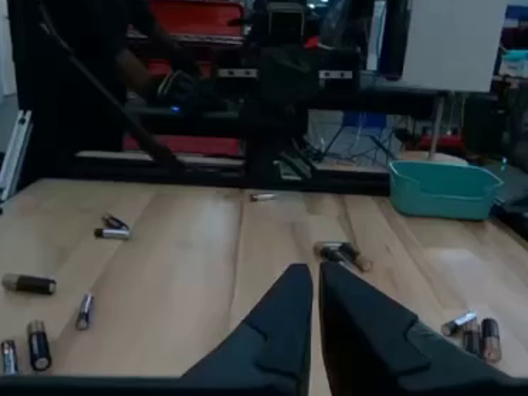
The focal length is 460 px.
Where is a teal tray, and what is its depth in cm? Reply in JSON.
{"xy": [452, 183], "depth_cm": 74.6}
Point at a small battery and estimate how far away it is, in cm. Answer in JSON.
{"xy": [39, 344], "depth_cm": 34.4}
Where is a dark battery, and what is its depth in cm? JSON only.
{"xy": [490, 325], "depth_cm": 39.9}
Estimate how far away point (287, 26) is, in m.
0.586
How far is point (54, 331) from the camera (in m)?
0.376
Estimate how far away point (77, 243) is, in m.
0.532
